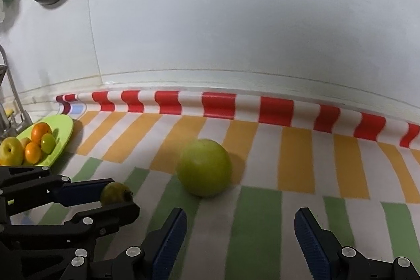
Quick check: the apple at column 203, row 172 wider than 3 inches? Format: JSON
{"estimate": false}

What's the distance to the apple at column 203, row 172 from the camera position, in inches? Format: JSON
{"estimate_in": 6.3}

